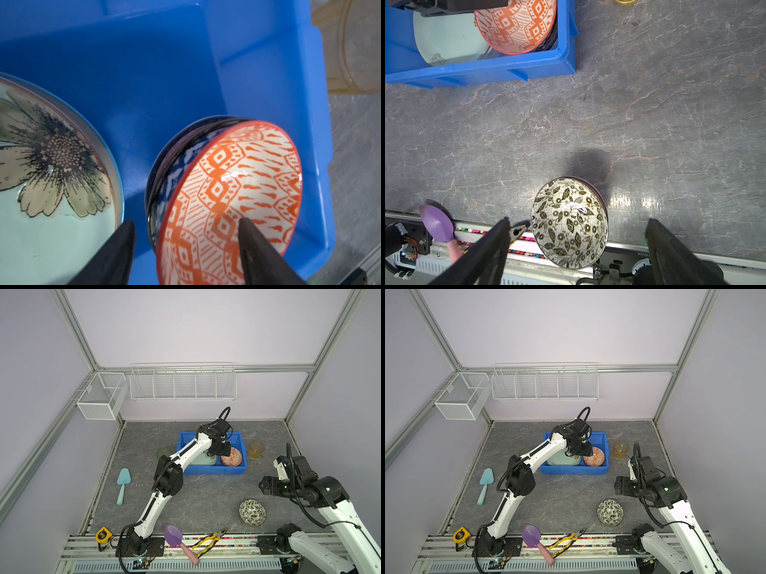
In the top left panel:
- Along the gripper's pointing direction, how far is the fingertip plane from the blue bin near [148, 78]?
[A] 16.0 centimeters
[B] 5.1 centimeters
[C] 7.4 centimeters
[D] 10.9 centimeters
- D
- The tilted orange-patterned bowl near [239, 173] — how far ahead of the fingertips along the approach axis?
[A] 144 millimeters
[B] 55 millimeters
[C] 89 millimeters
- B
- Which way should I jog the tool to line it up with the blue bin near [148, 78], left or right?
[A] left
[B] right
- A
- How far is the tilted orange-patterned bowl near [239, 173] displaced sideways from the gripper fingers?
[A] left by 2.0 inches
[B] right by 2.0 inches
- B
